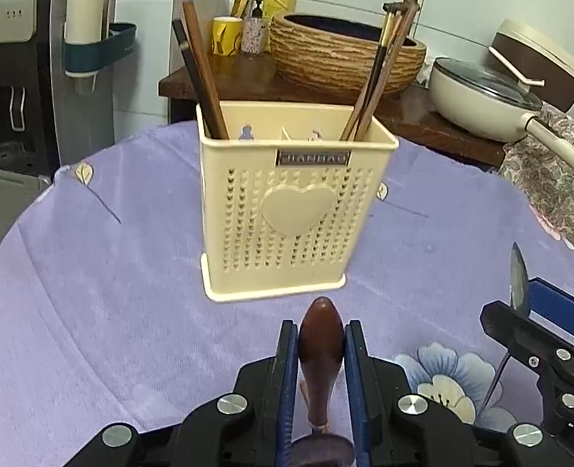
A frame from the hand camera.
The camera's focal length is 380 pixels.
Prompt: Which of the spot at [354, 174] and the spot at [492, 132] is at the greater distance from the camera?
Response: Probably the spot at [492, 132].

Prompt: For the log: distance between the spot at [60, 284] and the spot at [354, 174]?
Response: 27.9 cm

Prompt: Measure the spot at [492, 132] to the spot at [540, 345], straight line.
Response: Best guess: 73.2 cm.

